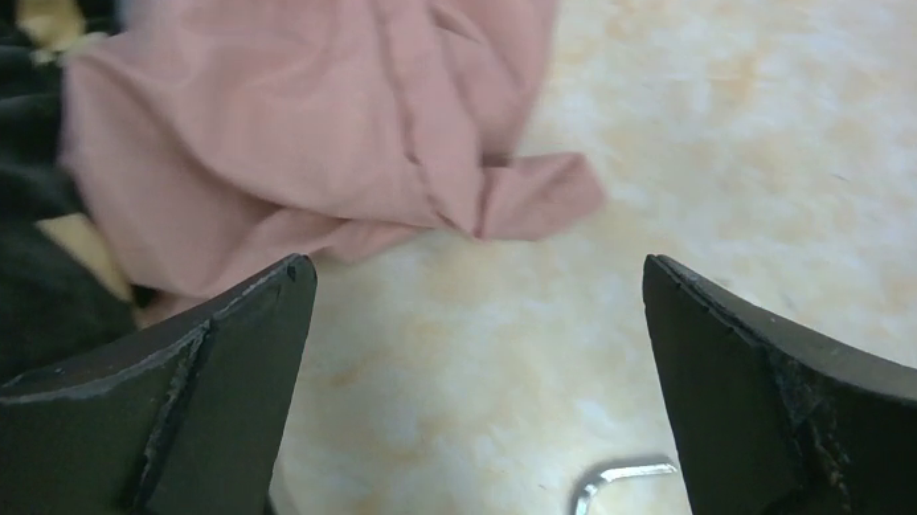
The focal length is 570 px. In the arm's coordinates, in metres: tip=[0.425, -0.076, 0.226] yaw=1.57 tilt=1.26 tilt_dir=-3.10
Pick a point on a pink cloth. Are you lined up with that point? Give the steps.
Pink cloth: at (297, 111)
Spot straight below the gripper: (516, 360)
Gap right in the picture ≈ -0.113 m
Gap up in the picture ≈ 0.122 m
Picture right, in the arm's axes = (cos(yaw), sin(yaw)) = (cos(1.57), sin(1.57)) = (0.001, 1.000)
Picture up, in the arm's axes = (-sin(yaw), cos(yaw)) = (-1.000, 0.001)
Move = gap right * picture right + gap up * picture up = -0.113 * (0.001, 1.000) + 0.122 * (-1.000, 0.001) = (-0.122, -0.113) m
Target = tip + move = (0.425, -0.076) + (-0.122, -0.113) = (0.303, -0.189) m
Distance to move = sqrt((-0.122)^2 + (-0.113)^2) = 0.166 m
Lined up (within 0.02 m)? 0.166 >= 0.02, so no
